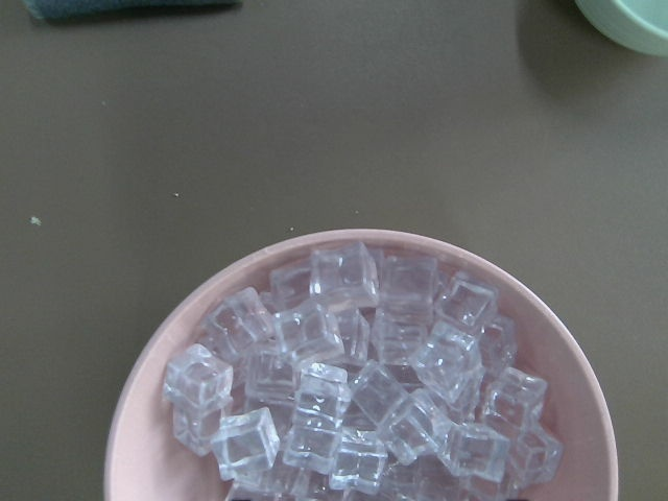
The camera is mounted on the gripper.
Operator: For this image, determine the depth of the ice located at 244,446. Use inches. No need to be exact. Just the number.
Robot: 9
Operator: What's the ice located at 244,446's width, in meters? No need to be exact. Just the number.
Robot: 0.03
